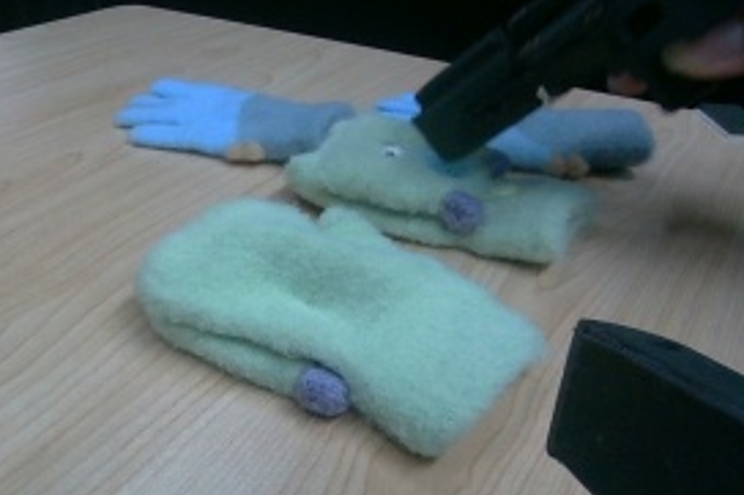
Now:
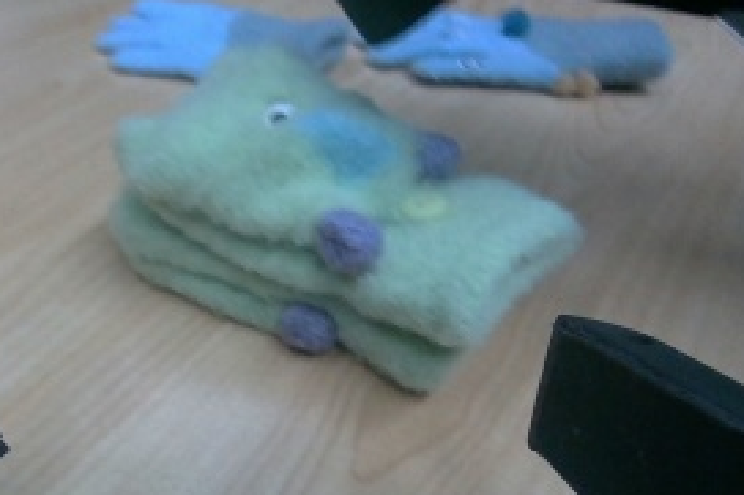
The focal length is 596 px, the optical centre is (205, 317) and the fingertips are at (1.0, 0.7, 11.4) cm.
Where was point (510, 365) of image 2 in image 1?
[511, 430]
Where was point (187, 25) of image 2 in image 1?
[201, 104]
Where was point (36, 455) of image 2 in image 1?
out of view
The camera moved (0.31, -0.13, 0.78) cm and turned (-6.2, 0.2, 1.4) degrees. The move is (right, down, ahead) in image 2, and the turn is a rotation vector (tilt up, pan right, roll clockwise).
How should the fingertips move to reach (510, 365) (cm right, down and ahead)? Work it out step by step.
In image 1: (511, 430)
Lens distortion: small
Corrected for the turn = (511, 430) rotated by (6.2, -0.2, -1.4) degrees = (506, 357)
Shift in y = 357 − 365 = -8 px, too small to triangulate
Estimated depth ≈ 15.8 cm
Right of the camera = (x − centre x) × depth ÷ focal length = (510 − 205) × 15.8 ÷ 596 = 8.1 cm
Down from the camera = (y − centre y) × depth ÷ focal length = (365 − 317) × 15.8 ÷ 596 = 1.3 cm
Offset = (right, down, depth) − fingertips = (8.1, 1.3, 15.8) − (1.0, 0.7, 11.4) = (7.1, 0.6, 4.4) cm
Between the fingers? no
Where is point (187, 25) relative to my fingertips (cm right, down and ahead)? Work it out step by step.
In image 1: (201, 104)
Lens distortion: small
Corrected for the turn = (201, 104) rotated by (6.2, -0.2, -1.4) degrees = (192, 28)
Shift in x = 192 − 187 = 5 px, too small to triangulate
Estimated depth ≈ 31.1 cm
Right of the camera = (x − centre x) × depth ÷ focal length = (187 − 205) × 31.1 ÷ 596 = -0.9 cm
Down from the camera = (y − centre y) × depth ÷ focal length = (25 − 317) × 31.1 ÷ 596 = -15.2 cm
Offset = (right, down, depth) − fingertips = (-0.9, -15.2, 31.1) − (1.0, 0.7, 11.4) = (-1.9, -15.9, 19.7) cm
Between the fingers? no
